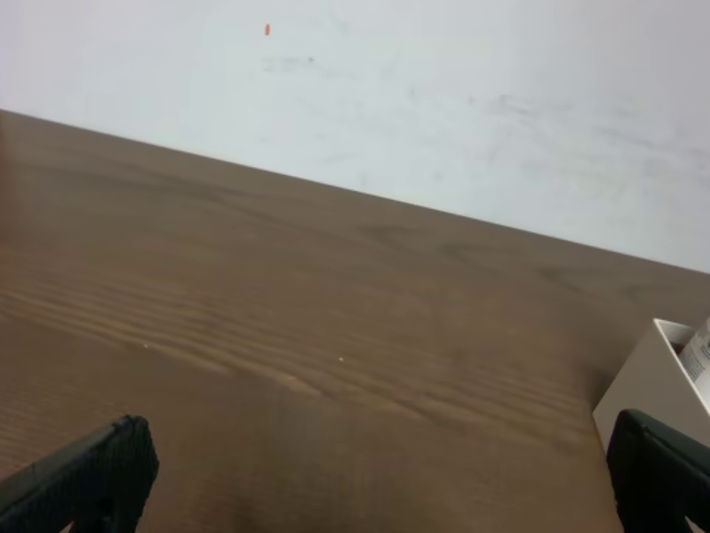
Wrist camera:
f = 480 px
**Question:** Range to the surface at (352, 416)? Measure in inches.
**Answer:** 12.4 inches

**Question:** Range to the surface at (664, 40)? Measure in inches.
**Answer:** 19.1 inches

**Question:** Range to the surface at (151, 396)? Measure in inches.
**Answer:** 11.8 inches

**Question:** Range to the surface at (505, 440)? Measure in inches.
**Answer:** 12.5 inches

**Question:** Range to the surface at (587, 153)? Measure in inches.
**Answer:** 21.8 inches

